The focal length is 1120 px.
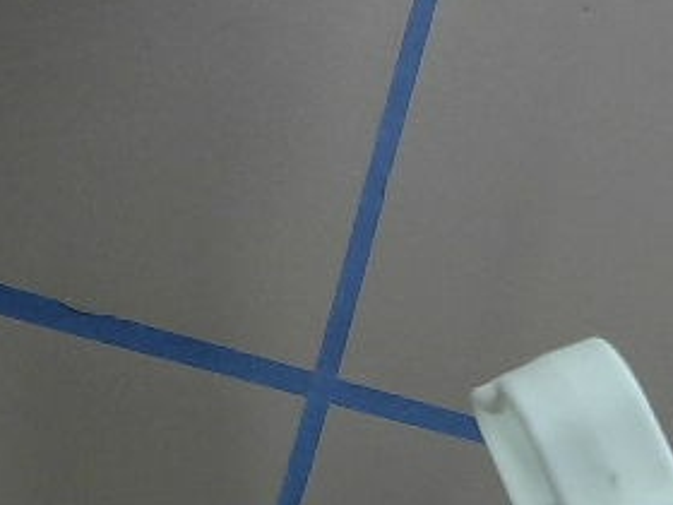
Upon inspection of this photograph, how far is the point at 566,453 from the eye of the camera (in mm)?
182

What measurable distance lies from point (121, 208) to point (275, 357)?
3.13 inches

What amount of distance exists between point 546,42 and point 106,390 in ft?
0.75

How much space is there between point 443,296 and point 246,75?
0.12m

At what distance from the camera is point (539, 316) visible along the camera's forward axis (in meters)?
0.47

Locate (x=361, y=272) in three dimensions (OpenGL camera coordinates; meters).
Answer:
(0.010, -0.008, -0.436)

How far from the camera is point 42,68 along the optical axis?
38.9cm

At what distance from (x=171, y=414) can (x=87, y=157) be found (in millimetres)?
96

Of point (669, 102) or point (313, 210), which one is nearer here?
point (313, 210)

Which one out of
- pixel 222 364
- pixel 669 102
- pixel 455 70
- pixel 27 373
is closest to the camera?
pixel 27 373

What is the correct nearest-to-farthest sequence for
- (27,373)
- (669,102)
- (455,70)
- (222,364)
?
(27,373) → (222,364) → (455,70) → (669,102)

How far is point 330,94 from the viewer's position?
1.412ft

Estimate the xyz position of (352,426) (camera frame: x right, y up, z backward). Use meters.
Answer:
(0.006, -0.067, -0.435)

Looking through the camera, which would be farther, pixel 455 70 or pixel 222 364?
pixel 455 70

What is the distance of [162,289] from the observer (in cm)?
40.6

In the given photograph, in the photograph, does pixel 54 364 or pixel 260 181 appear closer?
pixel 54 364

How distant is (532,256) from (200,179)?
146 millimetres

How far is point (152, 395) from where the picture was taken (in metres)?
0.41

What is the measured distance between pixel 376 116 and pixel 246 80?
54 millimetres

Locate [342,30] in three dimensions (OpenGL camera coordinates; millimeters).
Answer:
(2, 87, -432)

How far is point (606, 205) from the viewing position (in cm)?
48.1

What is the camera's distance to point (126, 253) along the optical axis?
40.1 centimetres

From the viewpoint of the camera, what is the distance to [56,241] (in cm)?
39.2
